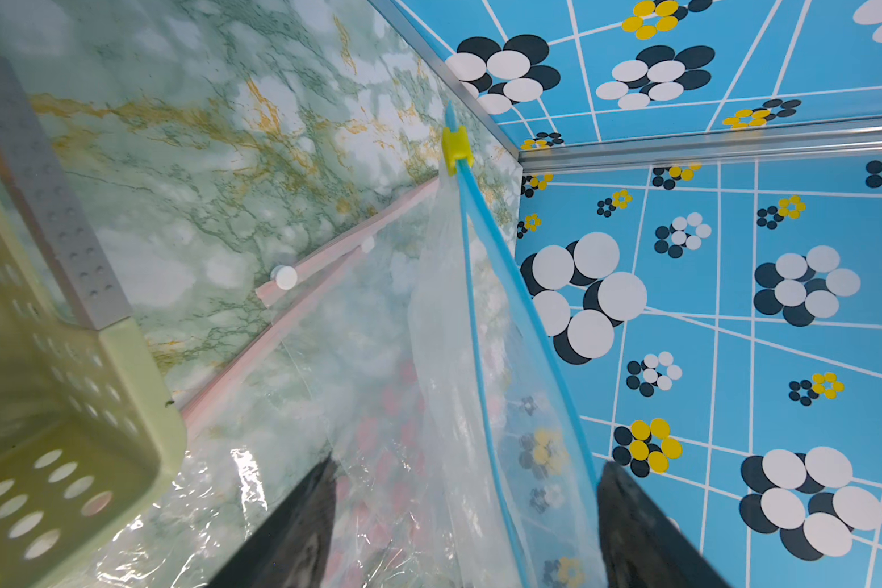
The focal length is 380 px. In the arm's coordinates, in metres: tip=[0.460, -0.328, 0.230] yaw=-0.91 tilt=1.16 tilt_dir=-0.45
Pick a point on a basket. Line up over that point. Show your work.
Basket: pixel (121, 394)
Spot straight below the gripper: (175, 396)
Offset right in the picture ≈ -0.013 m
Offset up in the picture ≈ 0.004 m
Picture right, in the arm's axes = (cos(yaw), sin(yaw)) = (cos(-0.91), sin(-0.91)) = (0.614, -0.790)
Picture up, in the arm's axes = (-sin(yaw), cos(yaw)) = (0.790, 0.614)
Move = offset right × picture right + offset up × picture up = -0.013 × (0.614, -0.790) + 0.004 × (0.790, 0.614) = (-0.005, 0.013) m
Target = tip + move = (0.460, -0.328) + (-0.005, 0.013) = (0.455, -0.315) m
Distance to move = √((-0.005)² + 0.013²) = 0.014 m
Already lined up (within 0.02 m)? 0.014 < 0.02, so yes
